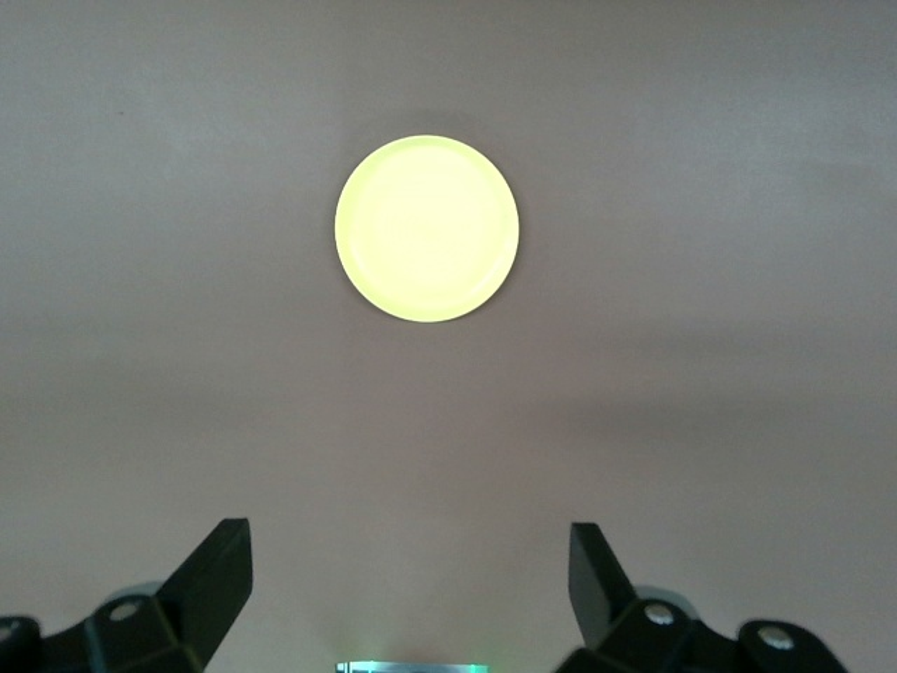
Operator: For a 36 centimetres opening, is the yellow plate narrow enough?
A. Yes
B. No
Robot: A. Yes
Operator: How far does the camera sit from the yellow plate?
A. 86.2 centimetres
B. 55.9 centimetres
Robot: B. 55.9 centimetres
